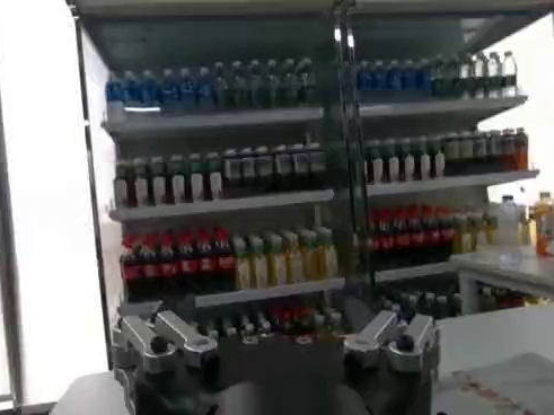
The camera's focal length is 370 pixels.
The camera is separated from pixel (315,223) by 187.4 centimetres.
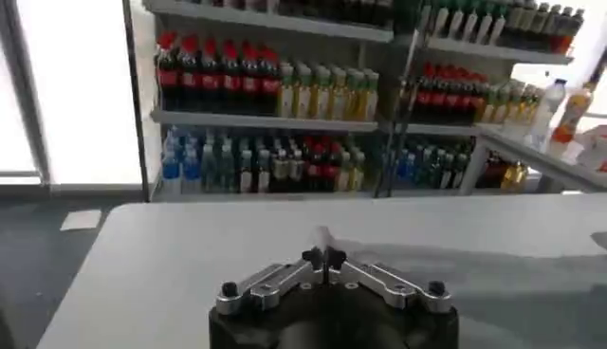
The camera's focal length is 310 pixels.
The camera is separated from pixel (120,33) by 150.6 centimetres.
